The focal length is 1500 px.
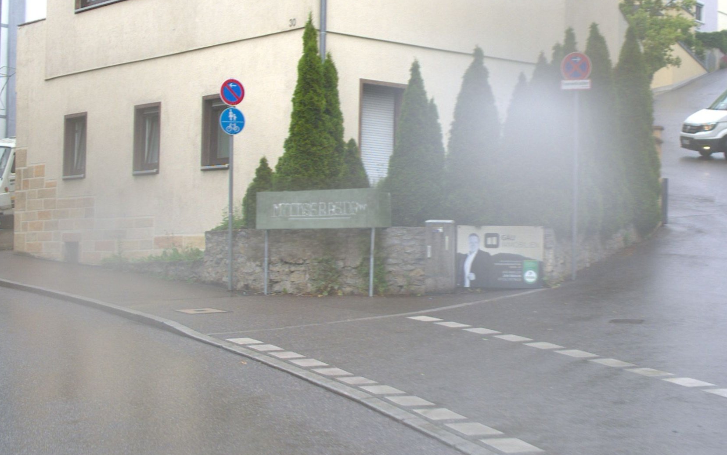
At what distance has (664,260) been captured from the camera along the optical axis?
22.5 metres

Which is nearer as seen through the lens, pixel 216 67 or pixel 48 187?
pixel 216 67

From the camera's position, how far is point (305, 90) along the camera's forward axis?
23.6 metres

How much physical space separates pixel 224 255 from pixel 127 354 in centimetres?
520

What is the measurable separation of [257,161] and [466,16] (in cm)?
434

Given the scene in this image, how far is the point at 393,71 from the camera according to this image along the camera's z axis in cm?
2437

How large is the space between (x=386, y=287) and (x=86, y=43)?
11.0m

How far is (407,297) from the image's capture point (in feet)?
67.7

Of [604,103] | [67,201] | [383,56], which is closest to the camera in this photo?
[604,103]

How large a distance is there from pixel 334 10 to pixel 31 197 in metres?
12.3

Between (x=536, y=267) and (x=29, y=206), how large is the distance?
1388 cm

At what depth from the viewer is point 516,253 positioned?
20441 millimetres

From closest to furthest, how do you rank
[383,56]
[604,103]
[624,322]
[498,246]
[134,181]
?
[624,322] → [498,246] → [604,103] → [383,56] → [134,181]

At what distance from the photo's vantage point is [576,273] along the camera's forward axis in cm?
2072

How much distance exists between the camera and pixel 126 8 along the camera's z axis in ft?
91.8

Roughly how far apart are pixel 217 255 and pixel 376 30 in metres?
4.42

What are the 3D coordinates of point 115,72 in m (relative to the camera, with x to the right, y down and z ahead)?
(-4.66, -2.89, 28.26)

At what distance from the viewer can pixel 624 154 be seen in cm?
2237

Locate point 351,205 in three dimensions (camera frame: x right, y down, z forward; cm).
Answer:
(-17, -30, 2116)

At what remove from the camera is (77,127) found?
29.4m

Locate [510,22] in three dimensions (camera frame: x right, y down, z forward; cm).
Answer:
(254, -351, 2599)

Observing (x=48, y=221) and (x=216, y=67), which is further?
(x=48, y=221)

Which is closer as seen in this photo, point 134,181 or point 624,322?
point 624,322
